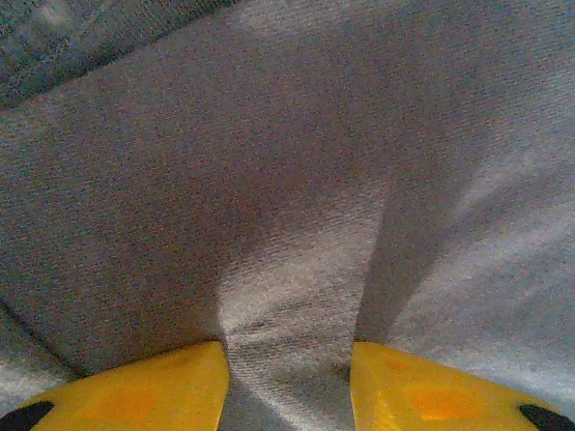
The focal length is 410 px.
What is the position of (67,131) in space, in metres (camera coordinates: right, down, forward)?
(-0.037, -0.014, 0.067)

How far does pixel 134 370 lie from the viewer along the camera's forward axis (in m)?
0.075

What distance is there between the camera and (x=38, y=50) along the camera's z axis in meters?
0.066

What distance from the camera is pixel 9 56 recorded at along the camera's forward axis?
65 millimetres

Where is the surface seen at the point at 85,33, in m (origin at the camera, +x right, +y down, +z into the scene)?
(-0.034, -0.030, 0.067)

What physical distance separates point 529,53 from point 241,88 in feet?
0.177

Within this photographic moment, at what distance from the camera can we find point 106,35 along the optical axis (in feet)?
0.223

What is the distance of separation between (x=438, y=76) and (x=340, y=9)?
22 mm

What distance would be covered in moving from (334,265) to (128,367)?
0.142ft

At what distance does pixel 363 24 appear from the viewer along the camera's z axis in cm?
7.3

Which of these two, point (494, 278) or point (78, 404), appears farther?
point (494, 278)

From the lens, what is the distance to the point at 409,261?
8.4 centimetres

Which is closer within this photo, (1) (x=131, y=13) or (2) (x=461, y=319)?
(1) (x=131, y=13)

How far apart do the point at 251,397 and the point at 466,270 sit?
0.175ft

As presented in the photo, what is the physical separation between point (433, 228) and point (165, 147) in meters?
0.054

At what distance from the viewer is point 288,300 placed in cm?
8.2

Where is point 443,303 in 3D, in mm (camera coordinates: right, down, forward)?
(34, 19, 89)

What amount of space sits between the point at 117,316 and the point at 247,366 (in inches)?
1.09

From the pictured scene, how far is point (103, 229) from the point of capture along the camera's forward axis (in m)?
0.072

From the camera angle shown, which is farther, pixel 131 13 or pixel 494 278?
pixel 494 278

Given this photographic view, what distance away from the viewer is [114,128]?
0.068 m
